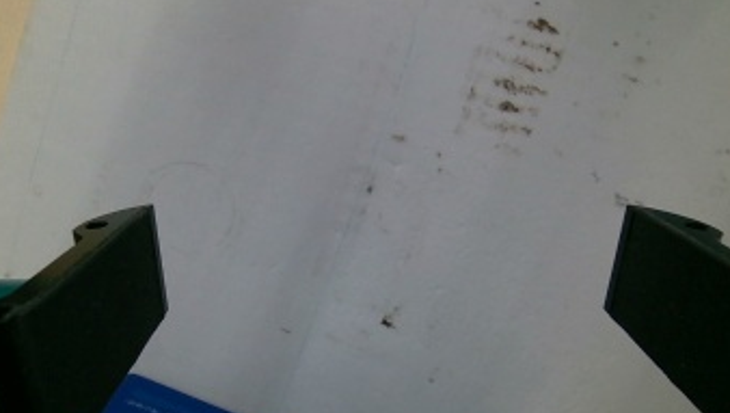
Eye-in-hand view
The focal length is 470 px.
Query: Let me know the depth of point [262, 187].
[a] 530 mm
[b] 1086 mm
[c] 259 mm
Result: c
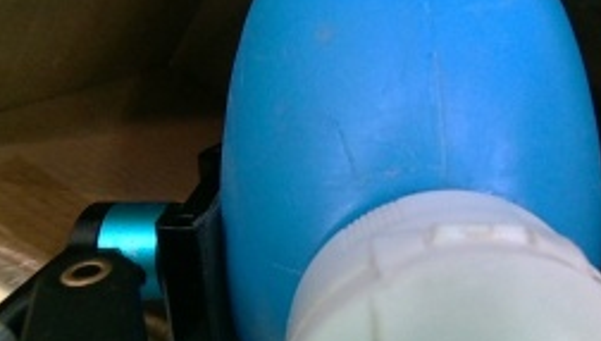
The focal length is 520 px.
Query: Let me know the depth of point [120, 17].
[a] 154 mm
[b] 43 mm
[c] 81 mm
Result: a
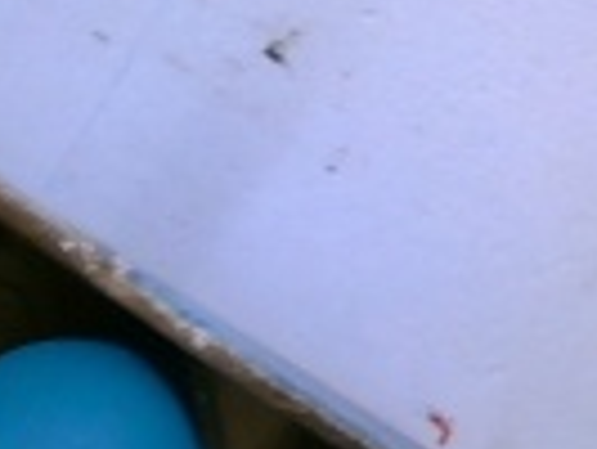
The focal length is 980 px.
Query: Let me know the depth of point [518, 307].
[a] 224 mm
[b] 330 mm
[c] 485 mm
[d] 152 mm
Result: b
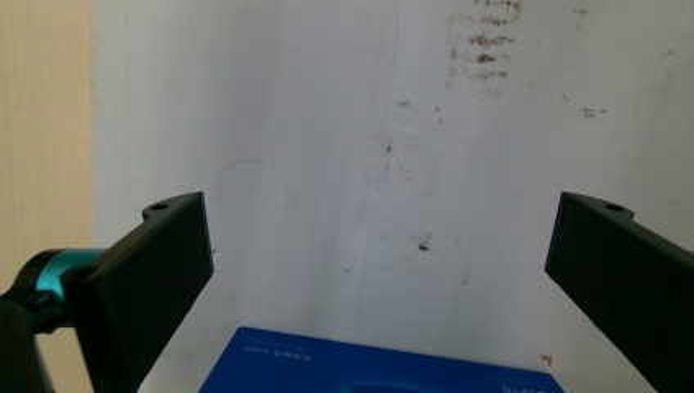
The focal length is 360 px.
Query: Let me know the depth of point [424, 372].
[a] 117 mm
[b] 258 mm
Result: b
